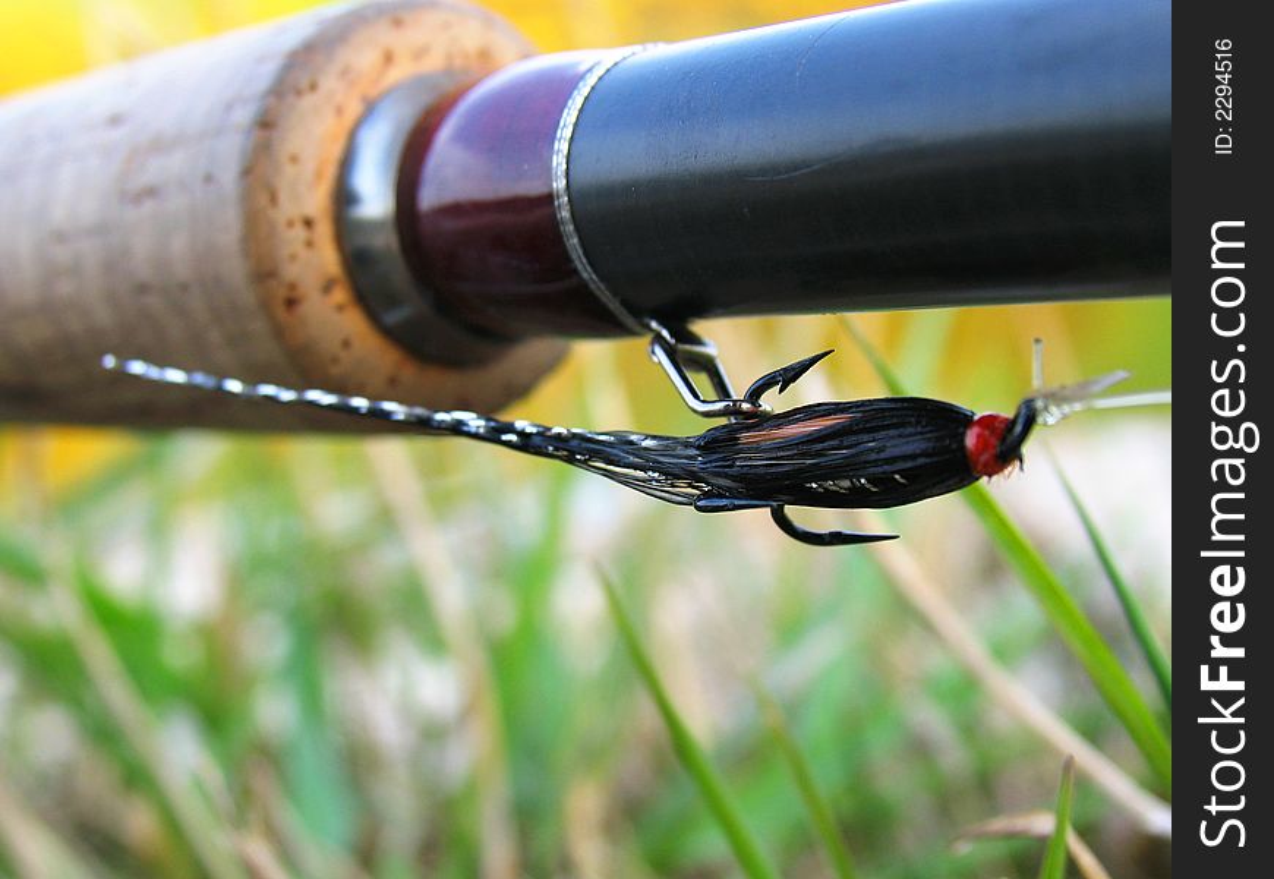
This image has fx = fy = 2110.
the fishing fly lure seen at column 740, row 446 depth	12.3 cm
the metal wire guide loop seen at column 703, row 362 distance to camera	13.5 cm
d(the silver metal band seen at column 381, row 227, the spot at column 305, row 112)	1.0 cm
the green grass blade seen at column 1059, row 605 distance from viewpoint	15.3 cm
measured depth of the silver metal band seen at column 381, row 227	14.2 cm
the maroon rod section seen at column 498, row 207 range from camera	13.3 cm
